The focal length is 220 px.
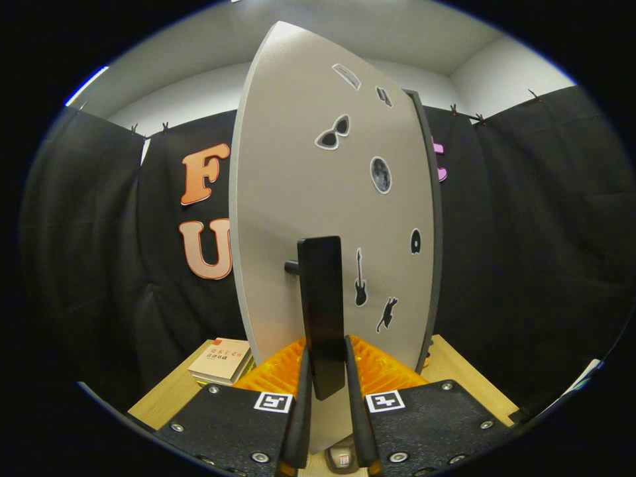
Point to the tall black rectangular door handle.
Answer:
[321, 311]

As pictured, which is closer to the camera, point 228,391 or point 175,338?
point 228,391

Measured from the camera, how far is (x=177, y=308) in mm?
820

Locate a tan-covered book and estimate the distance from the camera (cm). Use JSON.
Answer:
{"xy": [221, 360], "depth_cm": 51.9}

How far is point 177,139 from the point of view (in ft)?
2.686

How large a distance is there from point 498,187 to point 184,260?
4.863ft

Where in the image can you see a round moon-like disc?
(379, 174)

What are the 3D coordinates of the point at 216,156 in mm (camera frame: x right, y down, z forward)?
(-438, -404, 799)

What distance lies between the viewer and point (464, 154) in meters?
0.792

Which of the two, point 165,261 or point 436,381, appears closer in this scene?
point 436,381

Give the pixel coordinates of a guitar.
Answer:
(359, 281)

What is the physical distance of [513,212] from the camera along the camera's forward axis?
665mm

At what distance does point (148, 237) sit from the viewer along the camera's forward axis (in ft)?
2.666

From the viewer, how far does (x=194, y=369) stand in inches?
17.58

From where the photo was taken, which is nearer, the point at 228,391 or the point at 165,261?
the point at 228,391

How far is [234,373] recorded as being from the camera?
0.470 m

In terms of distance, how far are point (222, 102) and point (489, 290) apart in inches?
67.51

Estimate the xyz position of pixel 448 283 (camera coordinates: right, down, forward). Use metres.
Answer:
(0.588, 0.227, 0.833)

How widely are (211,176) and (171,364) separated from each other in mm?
1061

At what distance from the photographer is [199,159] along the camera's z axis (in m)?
0.808

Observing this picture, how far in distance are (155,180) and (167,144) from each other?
0.761 feet

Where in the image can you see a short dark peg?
(290, 267)

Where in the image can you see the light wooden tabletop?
(163, 401)
